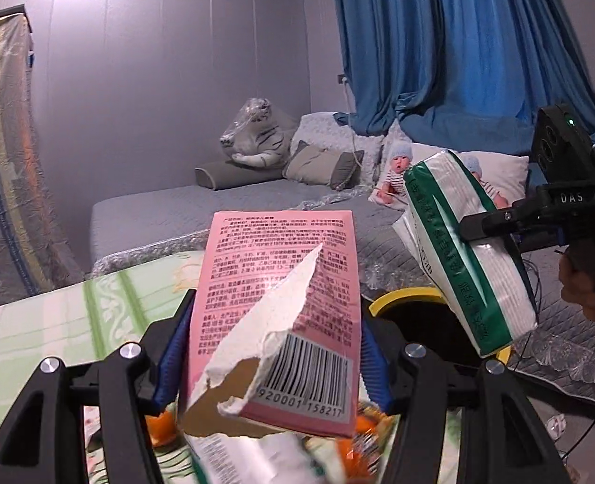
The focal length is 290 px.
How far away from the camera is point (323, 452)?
0.758 feet

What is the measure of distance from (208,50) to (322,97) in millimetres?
1100

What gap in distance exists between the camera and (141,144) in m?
1.67

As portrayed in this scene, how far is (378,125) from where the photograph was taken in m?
1.73

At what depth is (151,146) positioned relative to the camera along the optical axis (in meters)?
1.72

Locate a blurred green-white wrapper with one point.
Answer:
(265, 470)

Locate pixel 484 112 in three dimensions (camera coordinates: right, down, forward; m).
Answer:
(1.128, -0.727, 1.331)

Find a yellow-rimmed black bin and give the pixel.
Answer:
(407,297)

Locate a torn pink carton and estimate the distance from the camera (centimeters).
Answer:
[279,314], 7.9 centimeters

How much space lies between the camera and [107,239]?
3.388ft

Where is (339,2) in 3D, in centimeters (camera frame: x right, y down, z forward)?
(37.8, -185.3, 169.3)

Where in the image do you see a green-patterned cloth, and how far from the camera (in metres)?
(38, 337), 0.329 metres

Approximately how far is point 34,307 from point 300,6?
2.96 meters

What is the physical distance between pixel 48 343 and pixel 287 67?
2.60 m

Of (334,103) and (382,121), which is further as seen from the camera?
(334,103)

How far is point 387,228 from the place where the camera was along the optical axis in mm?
1145

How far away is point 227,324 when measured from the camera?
8.7cm

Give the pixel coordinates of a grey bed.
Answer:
[227, 205]

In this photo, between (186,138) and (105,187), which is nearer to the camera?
(105,187)

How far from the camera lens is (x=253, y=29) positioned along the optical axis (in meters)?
1.90

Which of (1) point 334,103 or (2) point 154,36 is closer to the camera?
(2) point 154,36

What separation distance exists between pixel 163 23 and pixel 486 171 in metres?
2.19
